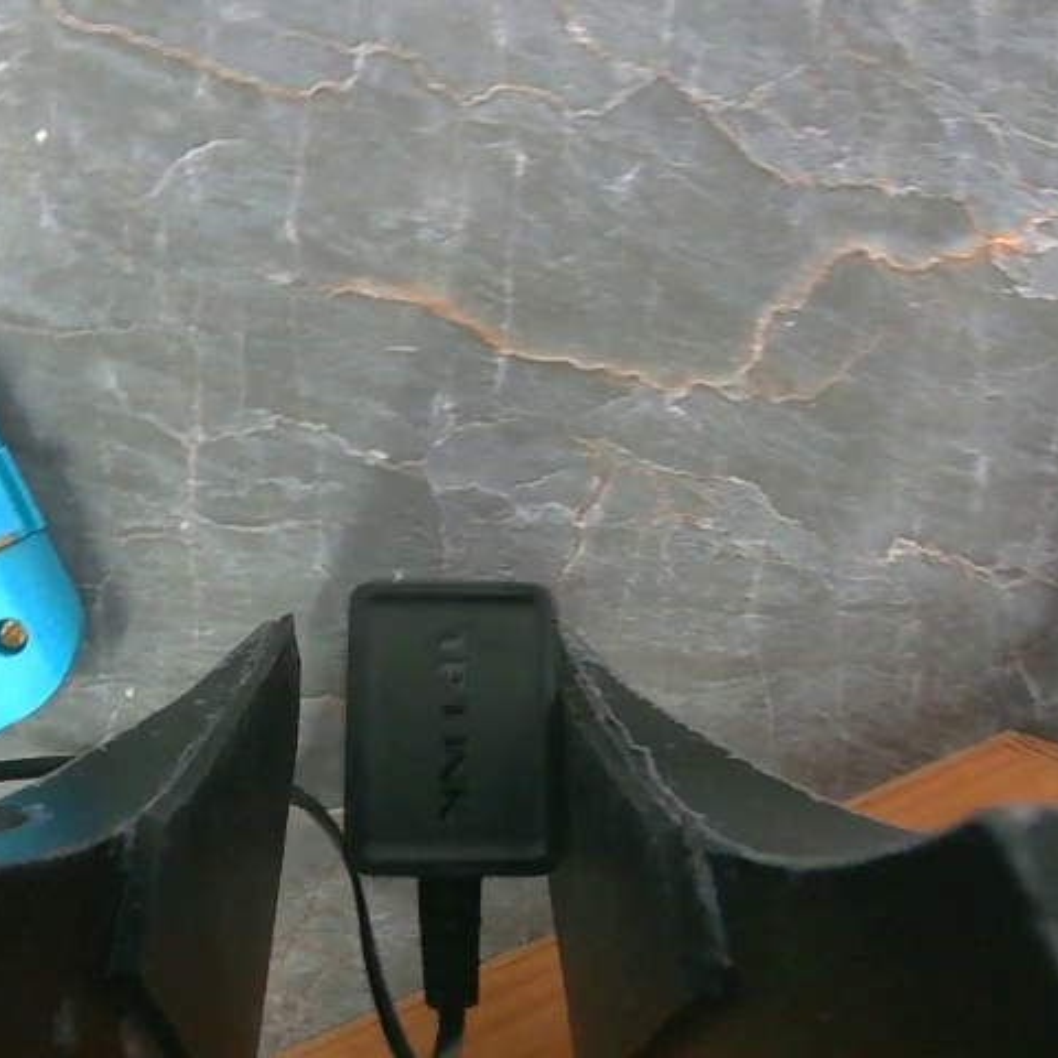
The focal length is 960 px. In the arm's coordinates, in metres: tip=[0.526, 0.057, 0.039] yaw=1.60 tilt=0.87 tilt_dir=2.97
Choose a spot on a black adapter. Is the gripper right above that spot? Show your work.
Black adapter: pixel (455, 739)
Going straight down, the gripper lands at: (412, 639)
Offset right in the image ~ -0.001 m
Offset up in the image ~ -0.008 m
Image right, in the arm's axes = (cos(yaw), sin(yaw)) = (cos(1.60), sin(1.60)) = (-0.029, 1.000)
Image up, in the arm's axes = (-sin(yaw), cos(yaw)) = (-1.000, -0.029)
Move = offset right * image right + offset up * image up = -0.001 * (-0.029, 1.000) + (-0.008) * (-1.000, -0.029) = (0.008, -0.001) m
Target = tip + move = (0.526, 0.057) + (0.008, -0.001) = (0.534, 0.056) m
Distance to move = sqrt(0.008**2 + (-0.001)**2) = 0.008 m
Lined up (within 0.02 m)? 0.008 < 0.02, so yes
